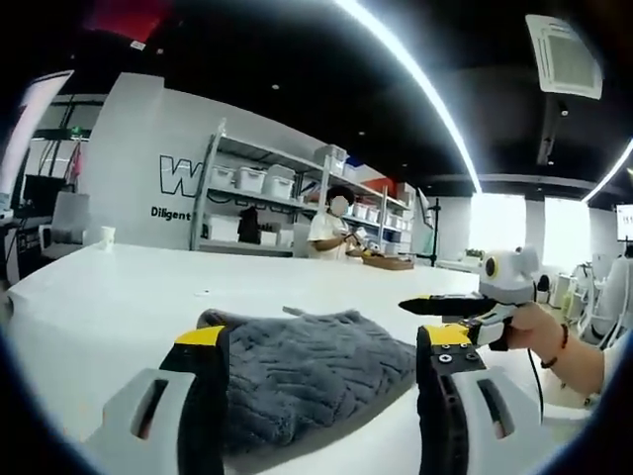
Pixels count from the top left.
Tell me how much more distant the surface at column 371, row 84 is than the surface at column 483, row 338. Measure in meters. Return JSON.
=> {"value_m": 1.86}
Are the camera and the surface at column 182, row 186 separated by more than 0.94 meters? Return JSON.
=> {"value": true}
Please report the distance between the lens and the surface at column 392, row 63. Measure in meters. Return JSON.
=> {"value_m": 1.59}
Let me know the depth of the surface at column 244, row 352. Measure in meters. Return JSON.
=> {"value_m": 0.17}
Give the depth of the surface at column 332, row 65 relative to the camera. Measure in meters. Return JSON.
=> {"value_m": 1.76}
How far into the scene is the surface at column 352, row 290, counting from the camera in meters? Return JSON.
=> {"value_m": 0.63}
